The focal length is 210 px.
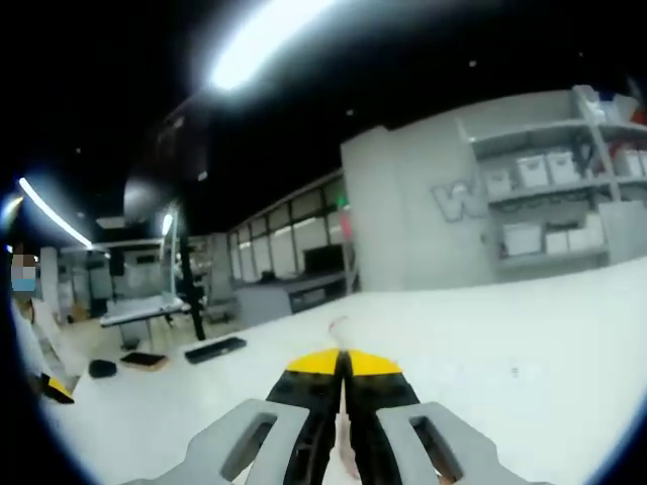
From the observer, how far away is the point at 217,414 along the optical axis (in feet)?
0.650

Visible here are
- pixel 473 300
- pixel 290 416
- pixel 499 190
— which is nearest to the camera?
pixel 290 416

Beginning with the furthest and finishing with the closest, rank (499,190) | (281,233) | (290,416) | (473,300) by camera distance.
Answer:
(281,233) > (499,190) > (473,300) > (290,416)

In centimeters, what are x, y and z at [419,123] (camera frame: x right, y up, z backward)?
(104.2, 166.4, -227.6)

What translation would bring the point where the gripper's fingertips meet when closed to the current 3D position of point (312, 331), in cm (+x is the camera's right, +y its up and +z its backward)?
(-8.2, -16.8, -44.4)

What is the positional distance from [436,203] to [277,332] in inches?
90.80

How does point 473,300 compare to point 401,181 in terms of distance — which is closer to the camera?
point 473,300

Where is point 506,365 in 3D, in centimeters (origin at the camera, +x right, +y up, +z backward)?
(25.0, -16.7, -21.1)

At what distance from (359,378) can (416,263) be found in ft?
8.399

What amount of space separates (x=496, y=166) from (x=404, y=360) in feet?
7.706

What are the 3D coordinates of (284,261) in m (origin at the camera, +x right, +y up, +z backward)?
(-1.156, -0.190, -4.536)

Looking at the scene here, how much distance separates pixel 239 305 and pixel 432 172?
2.964 metres

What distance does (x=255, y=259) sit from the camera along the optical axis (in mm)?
5013

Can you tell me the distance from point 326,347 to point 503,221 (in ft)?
7.456

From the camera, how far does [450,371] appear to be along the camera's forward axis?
256 millimetres

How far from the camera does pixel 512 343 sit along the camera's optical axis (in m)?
0.261

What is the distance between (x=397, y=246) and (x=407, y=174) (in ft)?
2.991

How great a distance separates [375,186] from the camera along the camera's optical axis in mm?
2609

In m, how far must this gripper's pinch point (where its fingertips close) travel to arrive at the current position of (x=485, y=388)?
0.222

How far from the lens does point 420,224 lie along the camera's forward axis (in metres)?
2.421

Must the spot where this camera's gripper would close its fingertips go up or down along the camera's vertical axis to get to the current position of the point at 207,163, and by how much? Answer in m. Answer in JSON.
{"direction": "up", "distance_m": 0.267}

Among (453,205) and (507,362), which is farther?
(453,205)

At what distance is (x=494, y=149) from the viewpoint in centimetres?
150.4

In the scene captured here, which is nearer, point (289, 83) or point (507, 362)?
point (507, 362)

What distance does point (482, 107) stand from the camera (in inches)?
66.80

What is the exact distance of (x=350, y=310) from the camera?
0.766 meters

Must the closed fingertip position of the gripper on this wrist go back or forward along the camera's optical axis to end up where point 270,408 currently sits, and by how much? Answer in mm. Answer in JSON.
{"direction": "back", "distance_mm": 76}
